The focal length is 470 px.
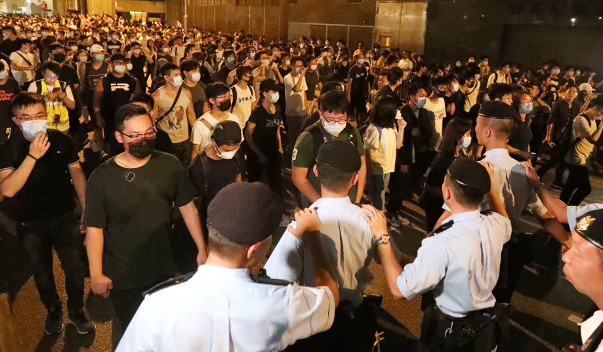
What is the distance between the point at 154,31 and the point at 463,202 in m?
26.2

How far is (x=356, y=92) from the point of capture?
11801mm

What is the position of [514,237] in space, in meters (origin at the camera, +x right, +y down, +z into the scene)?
(1.86, 0.53, 3.88)

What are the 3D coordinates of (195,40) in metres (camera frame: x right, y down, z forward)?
(-4.64, -6.05, 21.59)

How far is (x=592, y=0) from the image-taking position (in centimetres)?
1431

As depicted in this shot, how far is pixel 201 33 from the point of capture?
32371mm

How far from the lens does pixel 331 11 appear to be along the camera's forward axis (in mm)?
26401

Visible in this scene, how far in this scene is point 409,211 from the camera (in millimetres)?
7042

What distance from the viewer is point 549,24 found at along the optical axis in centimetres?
1582

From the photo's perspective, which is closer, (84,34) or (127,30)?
(84,34)

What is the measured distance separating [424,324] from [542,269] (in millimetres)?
3300

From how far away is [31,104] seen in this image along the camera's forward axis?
3839 mm

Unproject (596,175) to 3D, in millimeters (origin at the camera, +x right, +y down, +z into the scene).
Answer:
(5901, -11, 8748)

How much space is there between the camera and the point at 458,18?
18986 mm

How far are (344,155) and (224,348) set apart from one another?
1.29m

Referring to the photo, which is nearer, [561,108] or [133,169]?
[133,169]

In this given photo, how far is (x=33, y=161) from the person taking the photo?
3.69 m

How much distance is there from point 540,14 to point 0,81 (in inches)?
632

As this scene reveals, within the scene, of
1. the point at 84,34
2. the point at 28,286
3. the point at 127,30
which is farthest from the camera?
the point at 127,30

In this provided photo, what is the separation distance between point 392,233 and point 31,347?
4147mm

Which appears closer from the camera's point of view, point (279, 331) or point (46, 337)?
point (279, 331)

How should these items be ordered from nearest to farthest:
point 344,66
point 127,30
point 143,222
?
point 143,222, point 344,66, point 127,30

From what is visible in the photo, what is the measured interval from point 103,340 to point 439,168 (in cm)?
369
